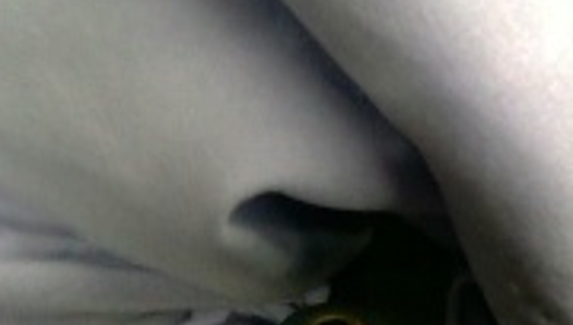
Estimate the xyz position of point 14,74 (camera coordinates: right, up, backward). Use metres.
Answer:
(-0.028, 0.009, -0.082)

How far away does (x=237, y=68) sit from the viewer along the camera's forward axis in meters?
0.076

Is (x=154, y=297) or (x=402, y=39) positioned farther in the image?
(x=154, y=297)

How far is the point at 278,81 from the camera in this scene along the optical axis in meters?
0.076

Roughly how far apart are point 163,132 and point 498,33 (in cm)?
3.8

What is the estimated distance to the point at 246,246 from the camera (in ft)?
0.278

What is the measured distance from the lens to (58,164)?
8.4 centimetres

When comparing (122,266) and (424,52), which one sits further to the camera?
(122,266)

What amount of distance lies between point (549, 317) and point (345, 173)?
2.7 centimetres

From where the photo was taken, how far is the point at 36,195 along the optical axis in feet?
0.290

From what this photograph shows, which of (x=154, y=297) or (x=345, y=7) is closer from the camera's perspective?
(x=345, y=7)

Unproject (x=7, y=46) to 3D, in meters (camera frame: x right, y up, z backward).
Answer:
(-0.028, 0.012, -0.081)

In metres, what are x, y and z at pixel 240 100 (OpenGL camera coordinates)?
(-0.004, 0.006, -0.076)

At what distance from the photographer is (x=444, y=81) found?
59mm

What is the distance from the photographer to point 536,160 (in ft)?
0.200

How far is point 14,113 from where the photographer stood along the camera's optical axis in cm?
8.4

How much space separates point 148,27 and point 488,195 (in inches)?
1.53

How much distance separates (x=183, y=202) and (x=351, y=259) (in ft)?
0.077

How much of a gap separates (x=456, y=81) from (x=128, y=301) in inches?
2.06

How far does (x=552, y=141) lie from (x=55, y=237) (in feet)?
0.204

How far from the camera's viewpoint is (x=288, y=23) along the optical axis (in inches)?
2.97
